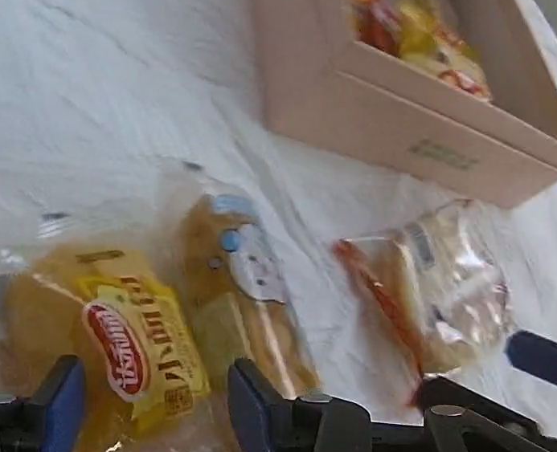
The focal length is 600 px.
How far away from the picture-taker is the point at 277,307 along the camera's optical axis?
0.666ft

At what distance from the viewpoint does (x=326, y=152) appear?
0.311m

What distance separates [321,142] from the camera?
305mm

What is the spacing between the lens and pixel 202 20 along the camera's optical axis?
30.4 centimetres

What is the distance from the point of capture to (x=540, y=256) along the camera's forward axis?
39.5 cm

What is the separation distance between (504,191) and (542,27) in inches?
13.90

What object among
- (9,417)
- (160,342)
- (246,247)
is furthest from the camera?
(246,247)

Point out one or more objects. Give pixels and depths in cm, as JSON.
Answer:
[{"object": "yellow cake packet", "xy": [129, 340], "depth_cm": 16.2}]

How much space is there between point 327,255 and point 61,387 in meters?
0.186

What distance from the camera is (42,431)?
90mm

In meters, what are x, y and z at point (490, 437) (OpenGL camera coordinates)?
(0.035, -0.033, -0.089)

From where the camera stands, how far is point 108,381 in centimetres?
15.3

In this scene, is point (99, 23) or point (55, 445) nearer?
point (55, 445)

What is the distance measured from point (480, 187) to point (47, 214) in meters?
0.261

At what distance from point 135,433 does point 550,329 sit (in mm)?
305

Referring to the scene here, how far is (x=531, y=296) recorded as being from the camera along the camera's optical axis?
36.9 centimetres

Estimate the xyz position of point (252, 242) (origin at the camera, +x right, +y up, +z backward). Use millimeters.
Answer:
(-9, -6, -214)

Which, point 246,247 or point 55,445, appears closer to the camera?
point 55,445
